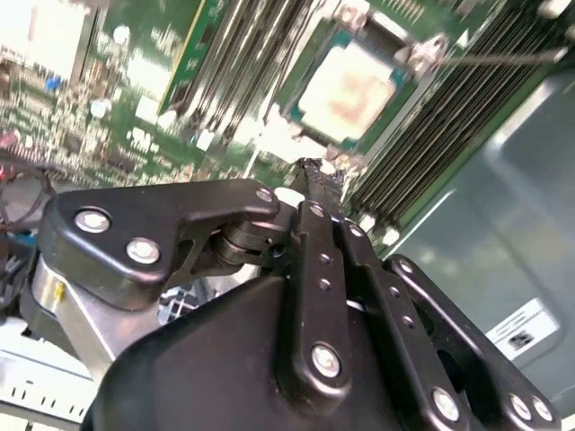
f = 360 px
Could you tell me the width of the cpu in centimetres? approximately 4.3 centimetres
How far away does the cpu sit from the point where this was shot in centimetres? approximately 19.4 centimetres
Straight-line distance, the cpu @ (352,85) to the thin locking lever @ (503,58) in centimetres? approximately 8.3 centimetres
